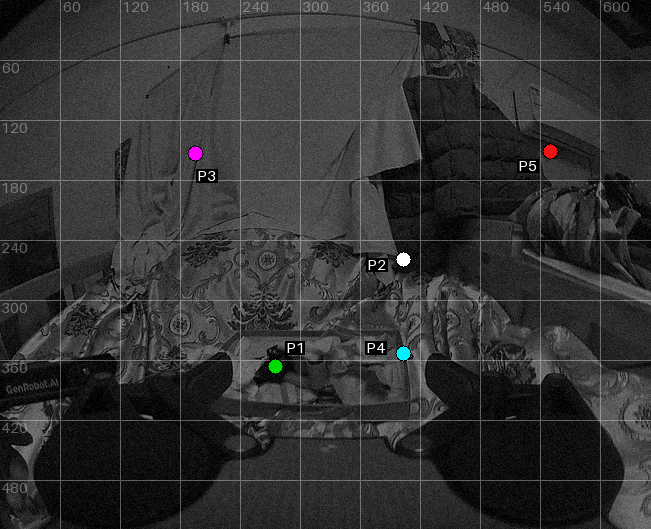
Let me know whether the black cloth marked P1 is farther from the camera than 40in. Nope.
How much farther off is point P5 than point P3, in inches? ~8.9in.
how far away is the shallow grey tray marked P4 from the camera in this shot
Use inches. ~19.7in.
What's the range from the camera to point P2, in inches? ~33.5in.
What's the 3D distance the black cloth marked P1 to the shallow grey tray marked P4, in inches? ~8.5in.
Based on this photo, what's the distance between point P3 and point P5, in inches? ~71.3in.
